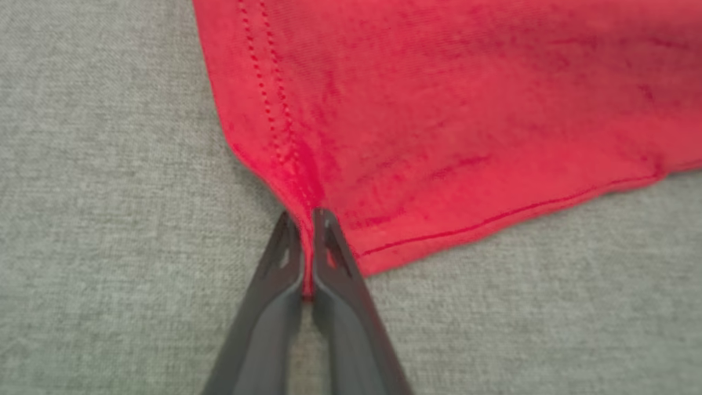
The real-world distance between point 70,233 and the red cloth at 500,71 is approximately 11.8 centimeters.
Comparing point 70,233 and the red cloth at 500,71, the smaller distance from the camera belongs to point 70,233.
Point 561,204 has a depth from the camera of 11.3 centimeters.
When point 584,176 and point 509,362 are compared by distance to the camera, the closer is point 509,362.
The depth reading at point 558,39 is 11.5 centimeters.
